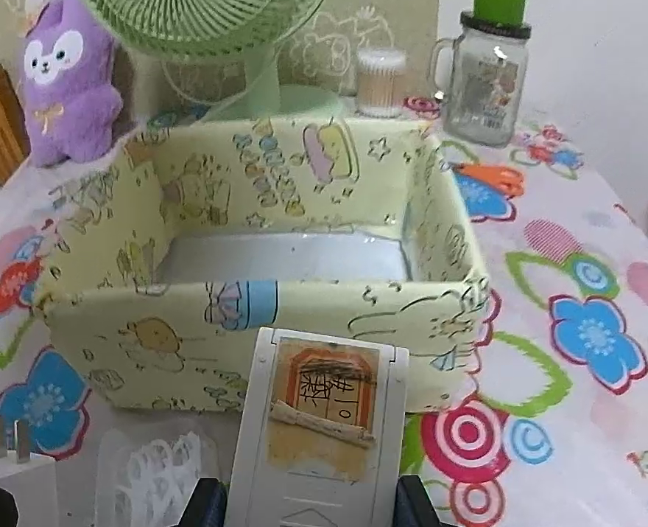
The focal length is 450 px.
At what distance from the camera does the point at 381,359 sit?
0.122 metres

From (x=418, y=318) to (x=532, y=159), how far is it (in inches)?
14.26

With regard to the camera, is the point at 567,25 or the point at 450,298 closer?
the point at 450,298

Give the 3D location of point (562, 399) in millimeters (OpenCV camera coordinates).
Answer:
(144, 73, 236)

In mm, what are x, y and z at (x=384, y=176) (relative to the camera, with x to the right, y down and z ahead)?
(40, -59, 297)

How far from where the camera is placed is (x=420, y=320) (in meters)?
0.174

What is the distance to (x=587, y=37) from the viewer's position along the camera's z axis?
0.496 m

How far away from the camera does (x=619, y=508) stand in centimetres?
18.2

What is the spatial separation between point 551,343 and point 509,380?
0.047 metres

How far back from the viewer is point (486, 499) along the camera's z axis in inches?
7.65

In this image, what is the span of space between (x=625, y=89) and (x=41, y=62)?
0.767 meters

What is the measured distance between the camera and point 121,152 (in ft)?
0.872

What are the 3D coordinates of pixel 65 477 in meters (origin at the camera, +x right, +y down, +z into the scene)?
(-0.148, 0.113, 0.205)

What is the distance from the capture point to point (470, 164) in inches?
16.99

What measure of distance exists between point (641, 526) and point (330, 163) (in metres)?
0.288

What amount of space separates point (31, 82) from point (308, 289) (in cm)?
48.9

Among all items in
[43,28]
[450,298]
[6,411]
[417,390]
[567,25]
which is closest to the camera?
[450,298]

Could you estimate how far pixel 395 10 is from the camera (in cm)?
49.8

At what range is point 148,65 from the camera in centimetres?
52.5

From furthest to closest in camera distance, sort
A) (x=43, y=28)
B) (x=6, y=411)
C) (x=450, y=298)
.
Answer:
1. (x=43, y=28)
2. (x=6, y=411)
3. (x=450, y=298)

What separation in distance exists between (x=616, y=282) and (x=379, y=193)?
20.4cm

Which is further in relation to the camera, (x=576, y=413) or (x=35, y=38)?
(x=35, y=38)

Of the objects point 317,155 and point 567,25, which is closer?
point 317,155
